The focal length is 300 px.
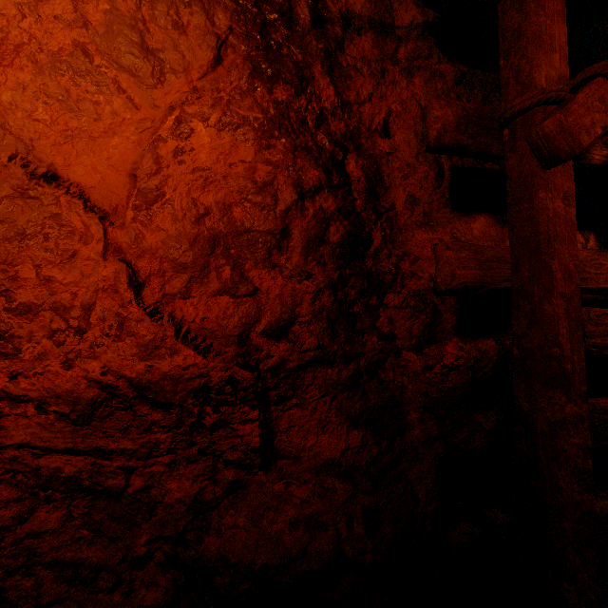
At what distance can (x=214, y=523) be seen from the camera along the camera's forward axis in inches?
65.6

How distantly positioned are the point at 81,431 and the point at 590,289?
9.00 feet

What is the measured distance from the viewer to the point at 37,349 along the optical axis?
4.69 ft

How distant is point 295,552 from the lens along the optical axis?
1.62 meters

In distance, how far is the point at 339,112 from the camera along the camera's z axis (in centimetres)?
182

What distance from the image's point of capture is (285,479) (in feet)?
5.53

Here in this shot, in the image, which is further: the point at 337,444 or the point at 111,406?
the point at 337,444

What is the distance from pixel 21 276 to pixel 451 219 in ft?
7.68

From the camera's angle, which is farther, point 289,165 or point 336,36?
point 336,36

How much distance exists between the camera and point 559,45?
138 cm

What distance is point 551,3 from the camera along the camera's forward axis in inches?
54.2

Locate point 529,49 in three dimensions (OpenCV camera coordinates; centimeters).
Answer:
(103, -116, 138)

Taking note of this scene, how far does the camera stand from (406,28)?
6.45 feet

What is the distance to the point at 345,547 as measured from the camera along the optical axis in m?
1.65

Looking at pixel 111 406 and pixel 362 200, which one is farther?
pixel 362 200

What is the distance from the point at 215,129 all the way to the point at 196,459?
1.77 metres

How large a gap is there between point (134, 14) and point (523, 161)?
2.20 metres

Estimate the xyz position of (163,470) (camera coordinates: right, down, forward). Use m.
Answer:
(-0.74, 0.89, 1.62)

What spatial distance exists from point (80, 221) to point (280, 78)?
4.40 feet

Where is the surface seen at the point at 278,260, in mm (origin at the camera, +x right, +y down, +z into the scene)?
(-135, -232, 1633)

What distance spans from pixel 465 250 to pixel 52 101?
7.40ft
